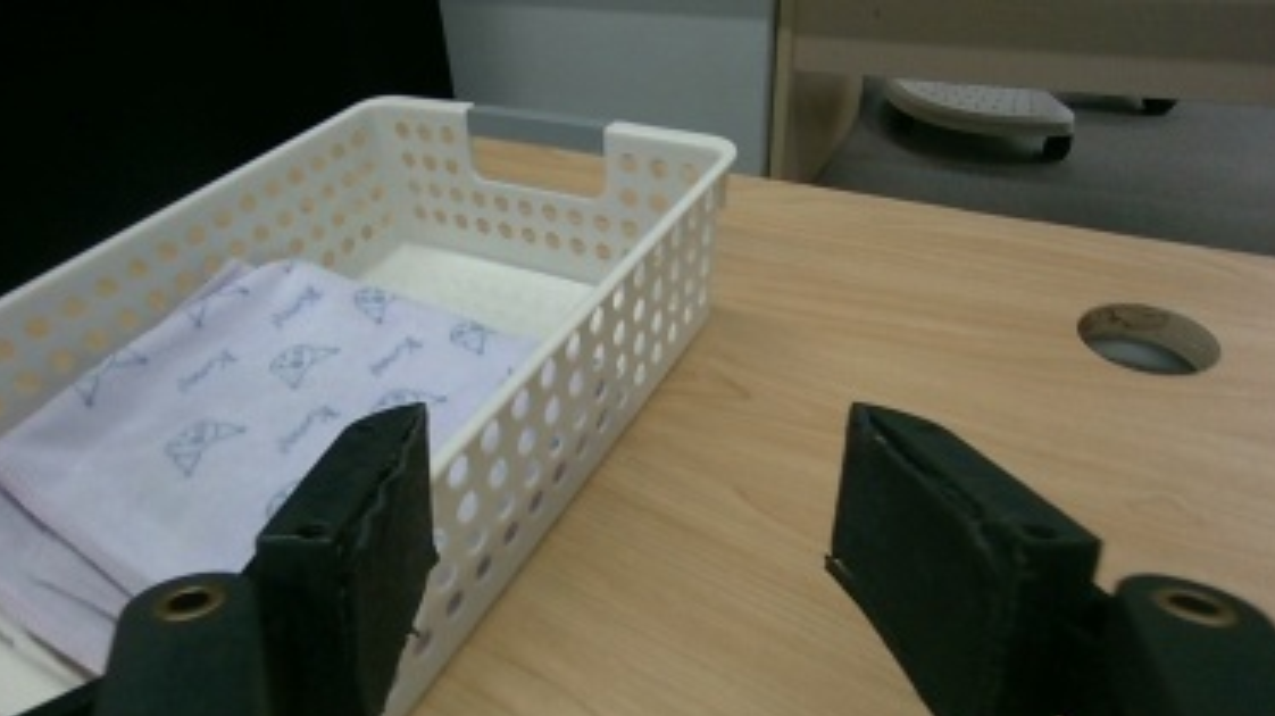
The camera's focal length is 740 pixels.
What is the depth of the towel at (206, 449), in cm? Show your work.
Real size ≈ 18.4 cm
Edge pixels: (6, 599), (408, 299)
Size in pixels = √((408 - 6)² + (599 - 299)²) = 502 px
Depth = focal length × real size / size in pixels = 740 × 18.4 / 502 = 27.1 cm
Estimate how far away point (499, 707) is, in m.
0.22
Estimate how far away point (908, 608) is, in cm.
8.2
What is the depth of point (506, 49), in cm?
148.0
